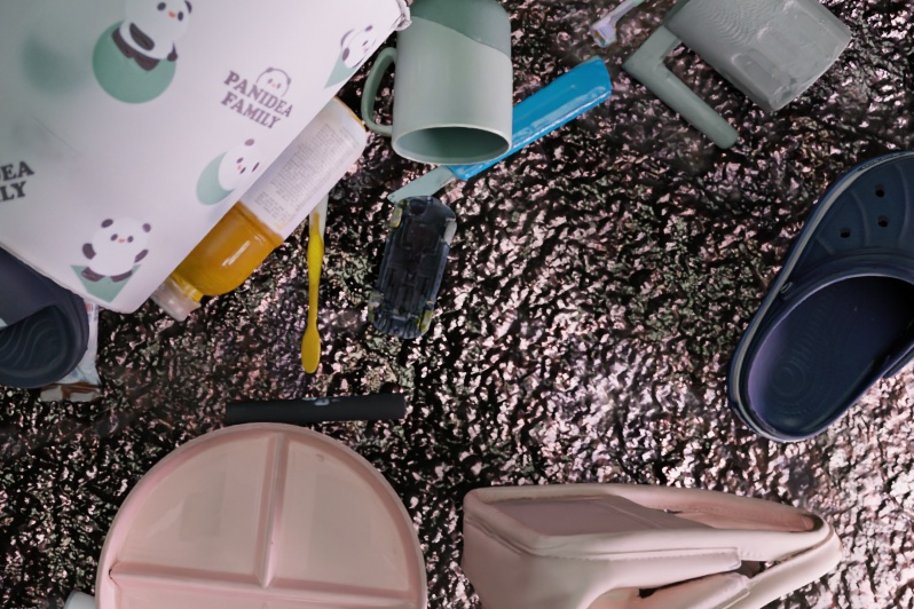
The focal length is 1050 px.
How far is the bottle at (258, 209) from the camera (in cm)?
73.9
